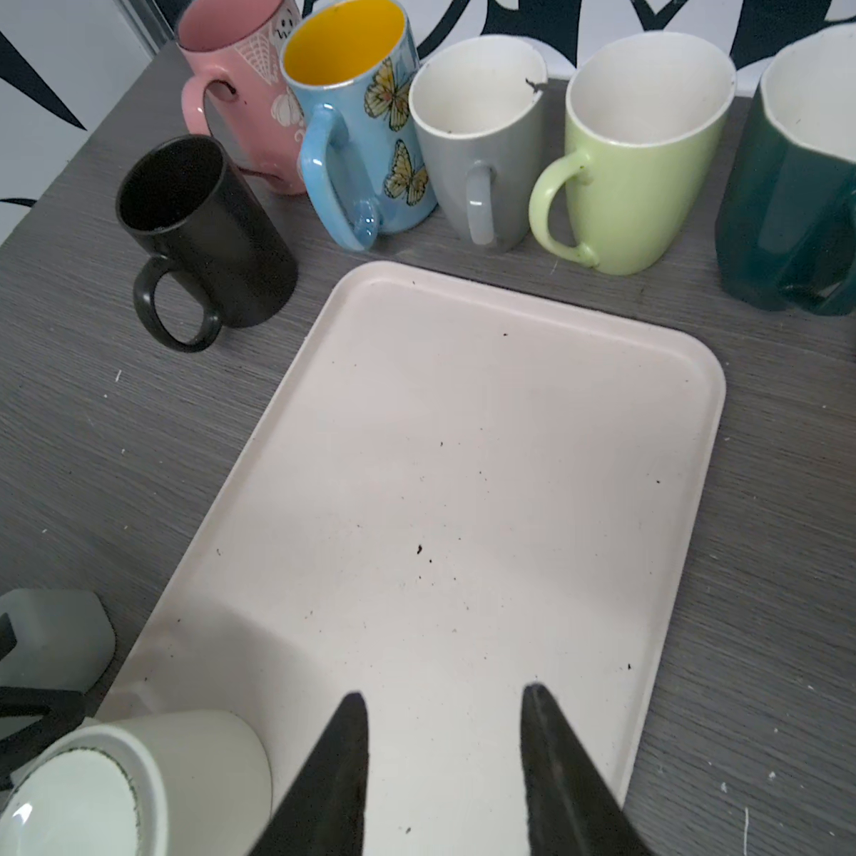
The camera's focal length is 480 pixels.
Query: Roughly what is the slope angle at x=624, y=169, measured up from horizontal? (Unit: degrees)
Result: Around 89 degrees
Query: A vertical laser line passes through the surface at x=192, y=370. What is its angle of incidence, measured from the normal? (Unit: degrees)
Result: Around 0 degrees
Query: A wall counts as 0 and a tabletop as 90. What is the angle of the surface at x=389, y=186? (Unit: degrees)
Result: Around 3 degrees
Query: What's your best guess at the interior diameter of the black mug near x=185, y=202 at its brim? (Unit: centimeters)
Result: Around 7 centimeters
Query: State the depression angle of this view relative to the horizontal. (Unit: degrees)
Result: Around 62 degrees
